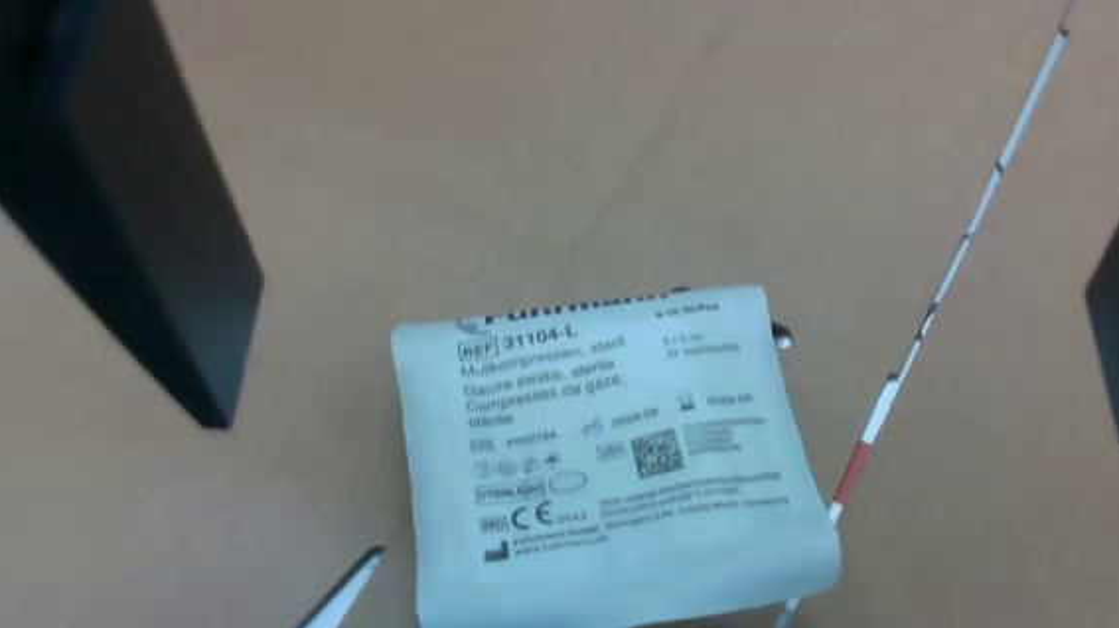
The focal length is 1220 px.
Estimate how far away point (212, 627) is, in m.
0.230
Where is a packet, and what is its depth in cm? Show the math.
Pixel: (612, 469)
Endpoints: (413, 495), (801, 447)
Size in pixels = √((801 − 413)² + (495 − 447)²) = 391 px
Real size ≈ 6.9 cm
Depth = focal length × real size / size in pixels = 1220 × 6.9 / 391 = 21.5 cm
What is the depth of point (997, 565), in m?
0.233
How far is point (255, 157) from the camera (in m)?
0.281
